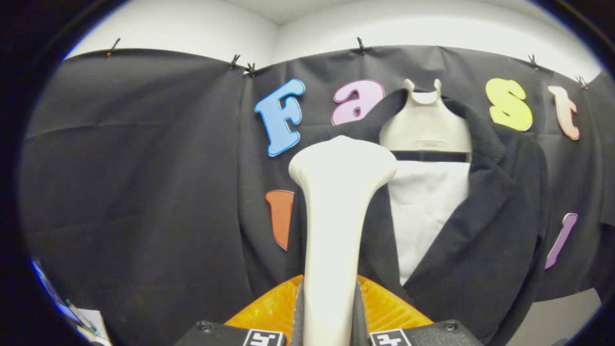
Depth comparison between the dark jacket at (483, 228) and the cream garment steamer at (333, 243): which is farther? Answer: The dark jacket
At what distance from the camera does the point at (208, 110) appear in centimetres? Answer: Approx. 75.7 cm
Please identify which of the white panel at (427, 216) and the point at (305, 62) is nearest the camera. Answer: The white panel at (427, 216)
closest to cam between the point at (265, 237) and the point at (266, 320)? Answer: The point at (266, 320)
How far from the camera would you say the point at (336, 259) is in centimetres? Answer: Approx. 11.2 cm
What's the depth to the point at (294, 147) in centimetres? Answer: Approx. 79.1 cm
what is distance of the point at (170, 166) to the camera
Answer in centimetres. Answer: Approx. 62.5 cm
